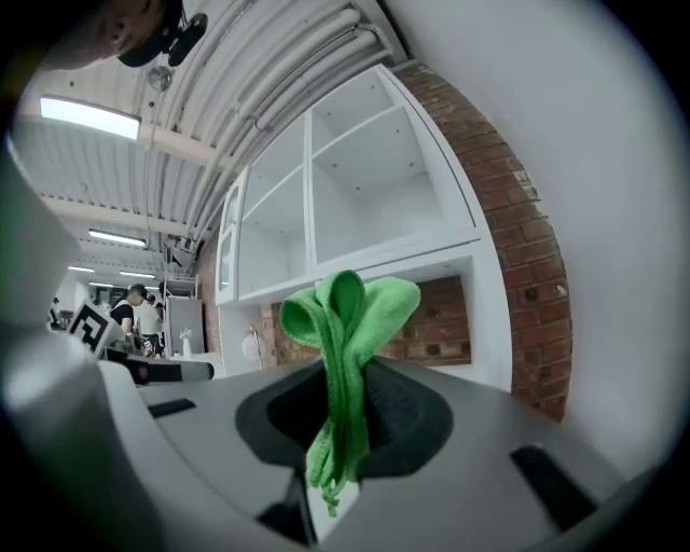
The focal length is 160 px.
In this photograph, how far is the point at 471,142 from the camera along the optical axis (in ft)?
1.344

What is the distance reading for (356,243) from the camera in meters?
0.470

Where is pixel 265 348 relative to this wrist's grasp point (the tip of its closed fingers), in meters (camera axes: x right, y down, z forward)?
(-0.408, 0.323, 0.636)

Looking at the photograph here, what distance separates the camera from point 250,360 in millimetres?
745

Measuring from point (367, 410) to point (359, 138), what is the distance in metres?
0.486

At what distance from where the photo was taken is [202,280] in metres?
2.422

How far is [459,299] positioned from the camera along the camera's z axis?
423mm

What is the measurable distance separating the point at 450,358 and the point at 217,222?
3054 mm

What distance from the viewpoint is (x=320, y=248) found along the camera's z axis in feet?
1.111

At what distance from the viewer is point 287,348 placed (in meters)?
0.836

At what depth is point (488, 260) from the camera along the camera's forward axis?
0.165 meters

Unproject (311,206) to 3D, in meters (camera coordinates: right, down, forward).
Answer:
(-0.082, -0.157, 0.350)

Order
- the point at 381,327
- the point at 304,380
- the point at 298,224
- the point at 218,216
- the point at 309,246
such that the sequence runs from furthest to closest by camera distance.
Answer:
the point at 218,216 → the point at 298,224 → the point at 309,246 → the point at 381,327 → the point at 304,380

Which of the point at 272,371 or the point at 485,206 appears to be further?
the point at 485,206

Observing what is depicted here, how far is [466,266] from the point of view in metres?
0.237

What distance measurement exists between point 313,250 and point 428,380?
0.304 m

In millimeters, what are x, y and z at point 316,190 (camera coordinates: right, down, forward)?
(-75, -208, 368)

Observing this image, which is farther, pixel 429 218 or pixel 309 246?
pixel 429 218

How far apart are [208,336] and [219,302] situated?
214.6 centimetres

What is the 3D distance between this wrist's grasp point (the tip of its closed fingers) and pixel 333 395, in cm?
2.9

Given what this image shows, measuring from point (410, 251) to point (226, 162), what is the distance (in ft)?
6.423

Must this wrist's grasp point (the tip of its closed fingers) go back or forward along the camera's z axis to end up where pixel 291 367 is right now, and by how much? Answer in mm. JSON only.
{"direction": "back", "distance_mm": 23}

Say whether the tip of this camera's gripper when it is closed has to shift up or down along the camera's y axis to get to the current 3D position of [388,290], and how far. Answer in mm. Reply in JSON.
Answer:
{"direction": "up", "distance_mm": 43}

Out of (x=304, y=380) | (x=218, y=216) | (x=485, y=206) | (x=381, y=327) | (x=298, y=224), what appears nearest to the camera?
(x=304, y=380)

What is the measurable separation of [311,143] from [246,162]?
143.5cm

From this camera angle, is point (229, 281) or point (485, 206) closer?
point (485, 206)

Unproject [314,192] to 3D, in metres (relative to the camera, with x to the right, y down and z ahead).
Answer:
(-0.078, -0.198, 0.360)
